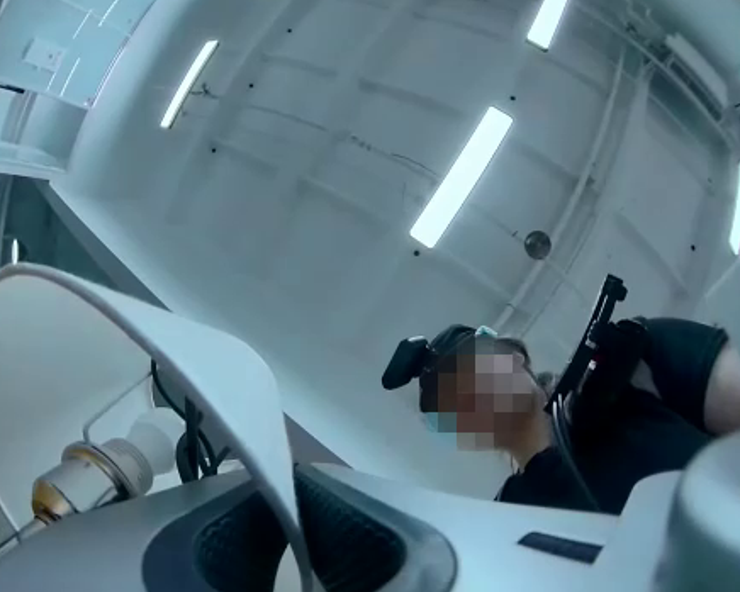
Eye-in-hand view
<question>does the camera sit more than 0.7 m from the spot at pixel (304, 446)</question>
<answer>Yep.</answer>
